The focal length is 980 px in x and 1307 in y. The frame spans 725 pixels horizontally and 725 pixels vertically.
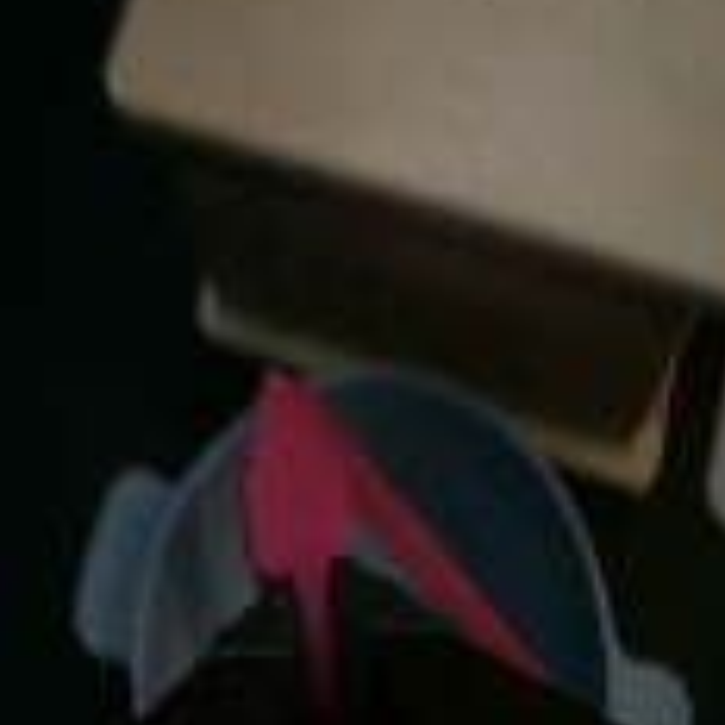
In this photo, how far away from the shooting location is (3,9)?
0.368m

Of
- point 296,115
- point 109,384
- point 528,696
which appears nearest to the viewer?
point 528,696

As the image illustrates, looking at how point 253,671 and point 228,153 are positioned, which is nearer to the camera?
point 253,671

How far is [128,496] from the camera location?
0.306 meters

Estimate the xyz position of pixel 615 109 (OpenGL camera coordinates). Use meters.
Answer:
(0.061, 0.046, -0.247)

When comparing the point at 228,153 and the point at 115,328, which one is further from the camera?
the point at 115,328

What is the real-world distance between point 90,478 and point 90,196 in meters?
0.078

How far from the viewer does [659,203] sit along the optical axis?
0.234m

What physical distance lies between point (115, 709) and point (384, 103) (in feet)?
0.511

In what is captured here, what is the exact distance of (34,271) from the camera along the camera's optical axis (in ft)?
1.098

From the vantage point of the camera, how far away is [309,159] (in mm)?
242

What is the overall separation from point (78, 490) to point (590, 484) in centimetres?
16.2

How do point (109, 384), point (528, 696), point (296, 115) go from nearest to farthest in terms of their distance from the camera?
point (528, 696) < point (296, 115) < point (109, 384)

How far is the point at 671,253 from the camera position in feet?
0.753

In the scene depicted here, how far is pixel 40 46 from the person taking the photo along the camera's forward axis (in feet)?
1.187

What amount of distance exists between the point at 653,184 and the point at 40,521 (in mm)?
199

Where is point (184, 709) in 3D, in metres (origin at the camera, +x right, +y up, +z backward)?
(-0.018, -0.027, -0.098)

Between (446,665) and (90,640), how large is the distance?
0.214 meters

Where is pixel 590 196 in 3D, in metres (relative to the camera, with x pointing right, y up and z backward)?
(0.054, 0.029, -0.240)

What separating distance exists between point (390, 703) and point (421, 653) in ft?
0.034

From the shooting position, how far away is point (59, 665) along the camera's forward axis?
0.294 meters

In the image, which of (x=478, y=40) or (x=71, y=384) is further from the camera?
(x=71, y=384)

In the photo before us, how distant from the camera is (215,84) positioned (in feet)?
0.836
